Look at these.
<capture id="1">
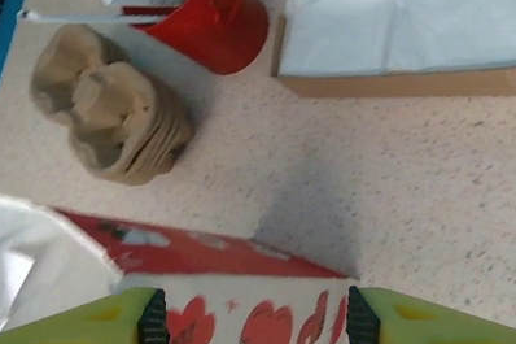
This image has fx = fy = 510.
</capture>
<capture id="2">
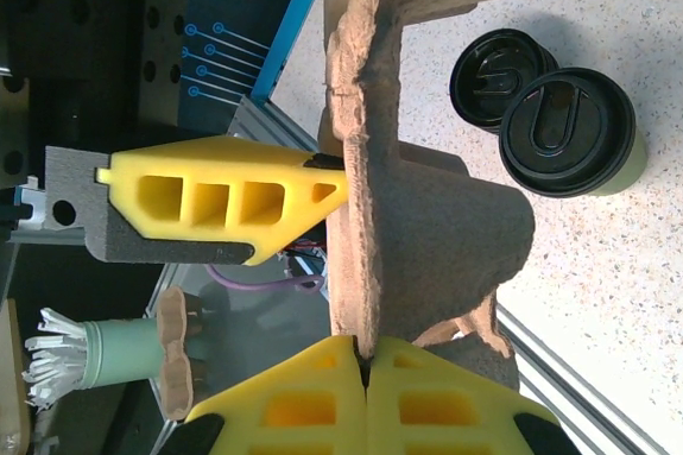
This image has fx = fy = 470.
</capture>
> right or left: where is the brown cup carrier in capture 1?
Left
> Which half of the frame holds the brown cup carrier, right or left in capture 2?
Left
